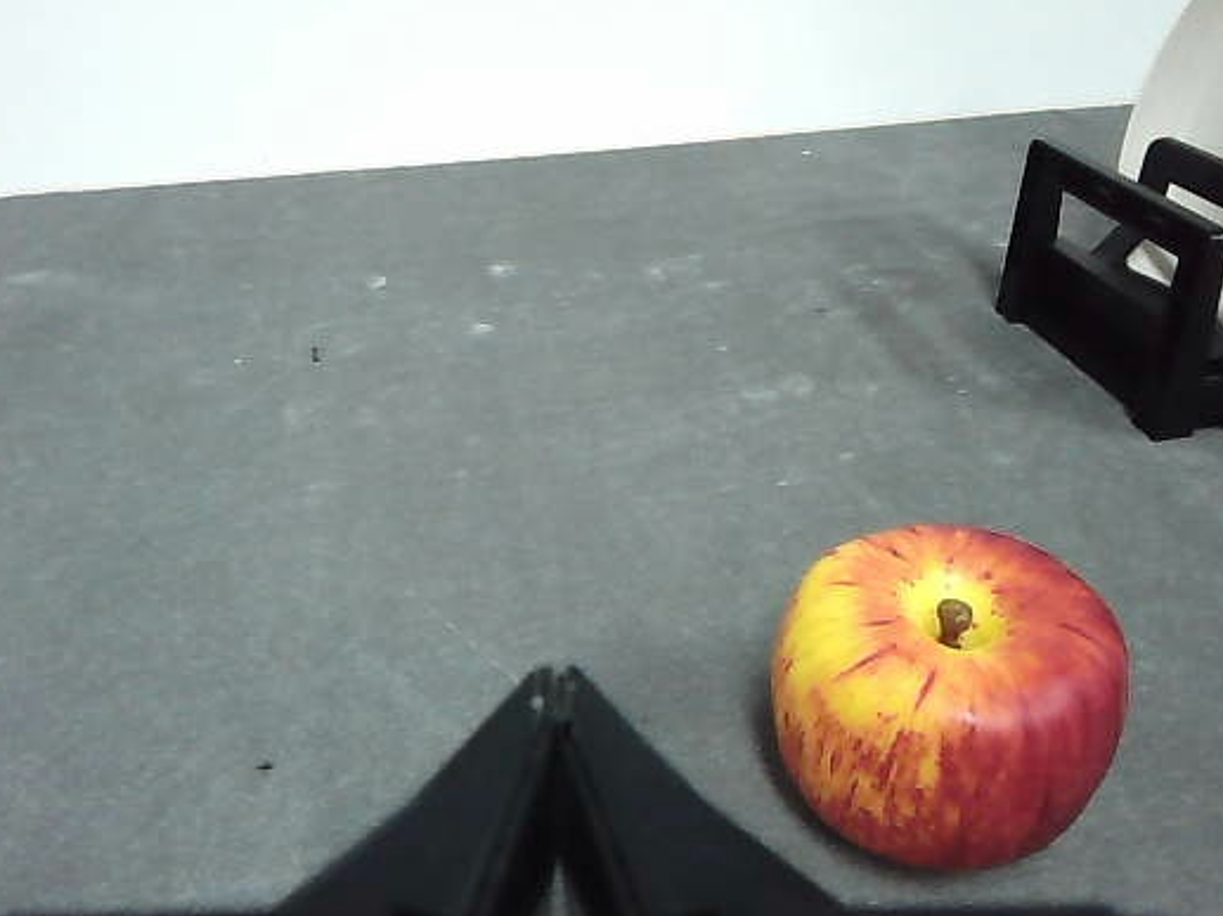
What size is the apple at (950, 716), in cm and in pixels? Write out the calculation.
Physical span ≈ 7.4 cm
Endpoints: (950, 526), (950, 869)
Apparent span = 869 - 526 = 343 px
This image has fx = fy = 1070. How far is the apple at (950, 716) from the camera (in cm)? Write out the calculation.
Depth = focal length * physical span / apparent span = 1070 * 7.4 / 343 = 23.1 cm
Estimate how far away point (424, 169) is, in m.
0.694
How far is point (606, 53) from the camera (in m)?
0.685
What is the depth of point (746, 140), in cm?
71.7
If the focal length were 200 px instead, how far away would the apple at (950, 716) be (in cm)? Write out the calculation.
Depth = focal length * physical span / apparent span = 200 * 7.4 / 343 = 4.3 cm
